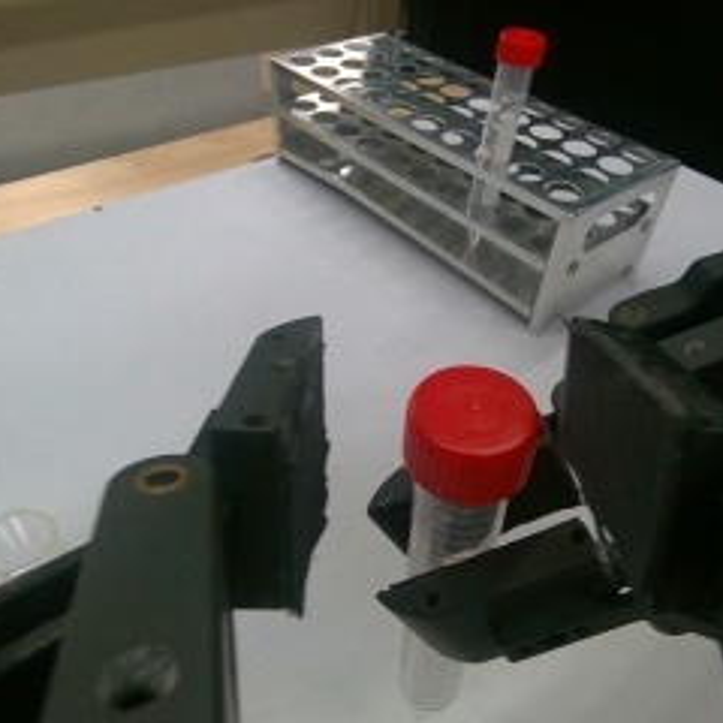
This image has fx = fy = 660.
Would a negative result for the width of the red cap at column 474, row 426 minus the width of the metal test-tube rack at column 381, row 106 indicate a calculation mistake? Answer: No
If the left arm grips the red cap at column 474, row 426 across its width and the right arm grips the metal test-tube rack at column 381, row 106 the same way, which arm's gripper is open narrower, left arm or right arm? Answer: Left arm
